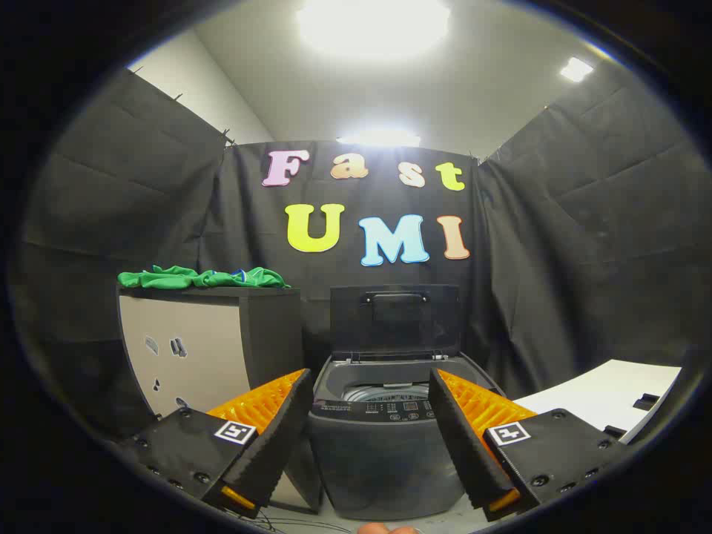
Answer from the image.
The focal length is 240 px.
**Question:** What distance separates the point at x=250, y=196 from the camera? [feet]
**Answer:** 4.0 feet.

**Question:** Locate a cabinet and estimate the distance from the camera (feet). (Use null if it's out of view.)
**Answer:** x=212, y=348, 1.0 feet

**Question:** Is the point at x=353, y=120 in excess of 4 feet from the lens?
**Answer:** Yes.

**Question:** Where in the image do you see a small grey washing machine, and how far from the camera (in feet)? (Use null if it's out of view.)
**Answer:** x=383, y=452, 0.9 feet

